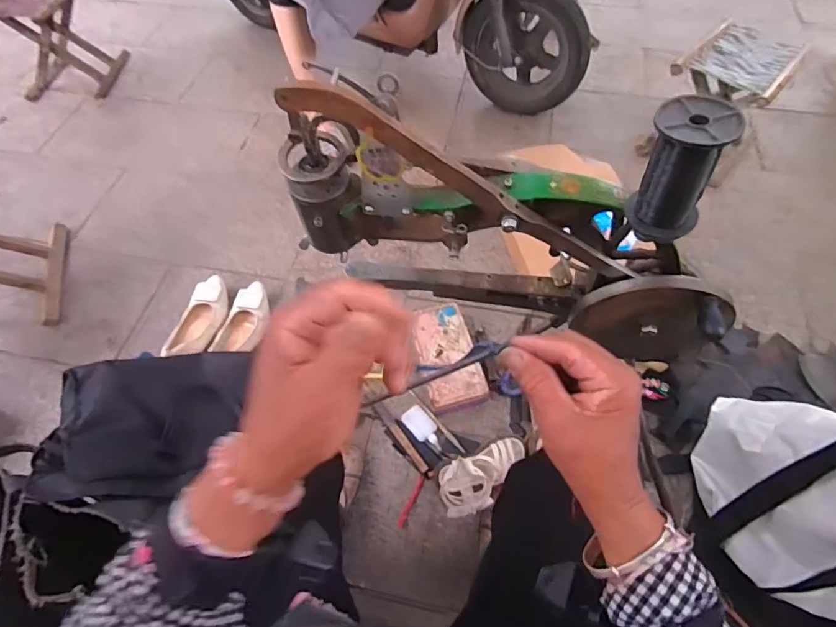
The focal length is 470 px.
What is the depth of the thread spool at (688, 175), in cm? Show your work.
Opposite edges: (715, 97), (640, 239)
Actual span ≈ 12.6 cm
Span in pixels = √((715 − 640)² + (239 − 97)²) = 161 px
Distance = focal length × actual span ÷ span in pixels = 470 × 12.6 ÷ 161 = 36.8 cm
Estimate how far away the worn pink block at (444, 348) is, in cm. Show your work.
Opposite edges: (432, 306), (461, 408)
Actual span ≈ 21.8 cm
Span in pixels = √((461 − 432)² + (408 − 306)²) = 106 px
Distance = focal length × actual span ÷ span in pixels = 470 × 21.8 ÷ 106 = 96.7 cm
